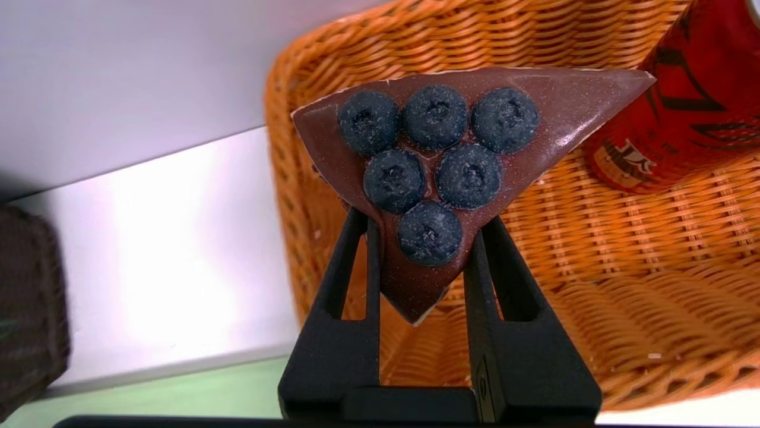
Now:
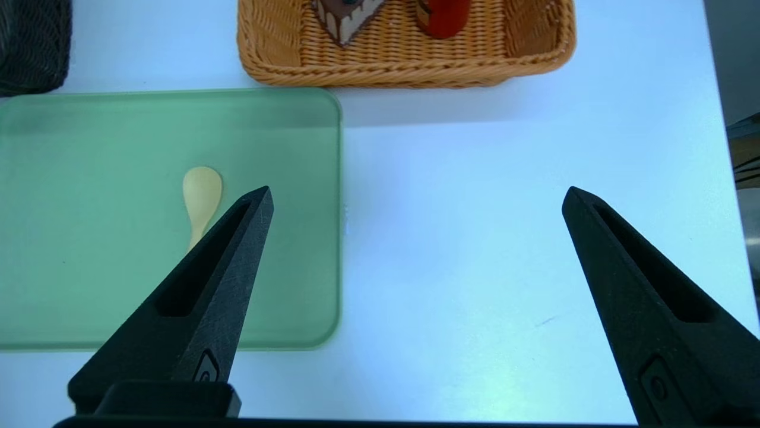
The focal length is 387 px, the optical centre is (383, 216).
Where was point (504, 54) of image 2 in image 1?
out of view
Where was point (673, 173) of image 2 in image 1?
out of view
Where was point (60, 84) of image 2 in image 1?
[66, 368]
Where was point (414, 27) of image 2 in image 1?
[581, 178]
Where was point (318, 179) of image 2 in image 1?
out of view
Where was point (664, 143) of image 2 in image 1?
out of view
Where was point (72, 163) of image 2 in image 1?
out of view
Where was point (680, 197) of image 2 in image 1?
out of view
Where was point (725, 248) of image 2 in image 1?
out of view
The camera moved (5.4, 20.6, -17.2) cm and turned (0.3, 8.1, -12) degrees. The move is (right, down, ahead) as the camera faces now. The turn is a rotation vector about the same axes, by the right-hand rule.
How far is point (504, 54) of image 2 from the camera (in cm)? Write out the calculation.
In image 1: out of view, so can't triangulate
Depth by eye: about 41.5 cm
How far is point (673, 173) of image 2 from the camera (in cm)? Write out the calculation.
In image 1: out of view, so can't triangulate
Depth by eye: about 39.6 cm
